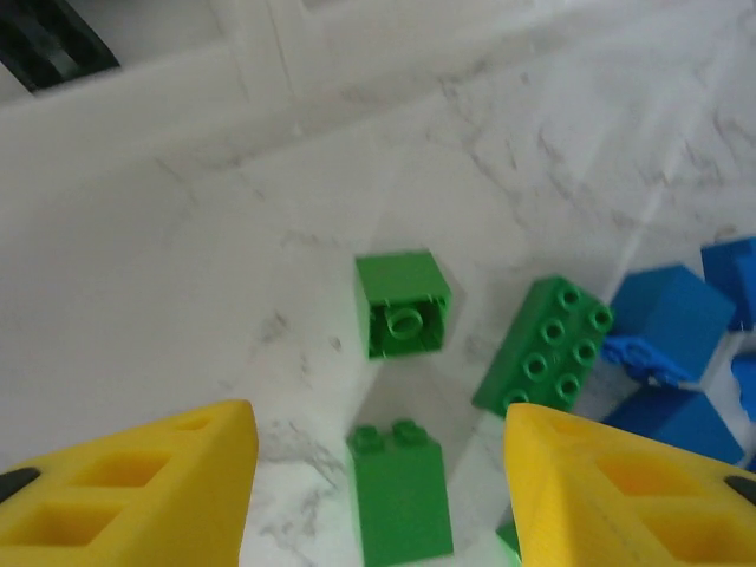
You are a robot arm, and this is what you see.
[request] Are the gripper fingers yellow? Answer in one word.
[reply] Yes
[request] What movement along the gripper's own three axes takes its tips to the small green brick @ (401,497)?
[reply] right 0.7 cm, down 6.9 cm, forward 3.3 cm
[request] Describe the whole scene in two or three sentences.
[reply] Several green and blue toy bricks lie on a pale, marble-patterned surface. Two yellow gripper fingers reach in from the bottom left and bottom right. The bricks are mostly in the middle and on the right, while the left side of the surface is largely clear.
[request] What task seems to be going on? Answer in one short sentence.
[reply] A gripper seems to be picking up or sorting toy building bricks.
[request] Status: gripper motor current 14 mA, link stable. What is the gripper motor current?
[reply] The gripper motor current is 14 mA.
